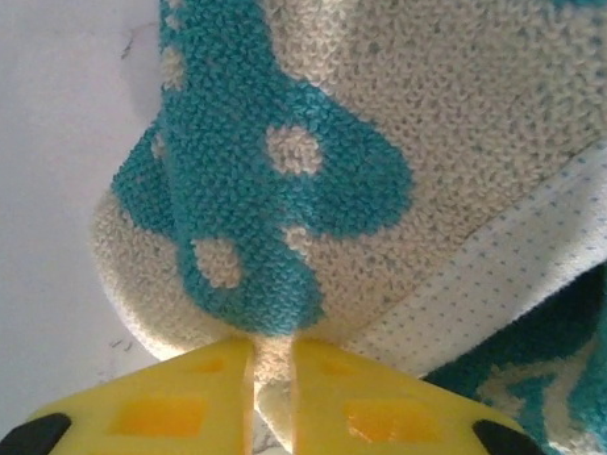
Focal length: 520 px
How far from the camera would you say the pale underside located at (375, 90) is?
Approximately 6.3 centimeters.
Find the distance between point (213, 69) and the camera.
6.5 centimeters.
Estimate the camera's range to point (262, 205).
The camera is 7.0 centimeters from point (262, 205).
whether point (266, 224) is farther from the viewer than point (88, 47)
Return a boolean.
false
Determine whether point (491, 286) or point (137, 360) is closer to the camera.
Looks like point (491, 286).
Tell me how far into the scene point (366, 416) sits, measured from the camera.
Roughly 7.3 centimeters.
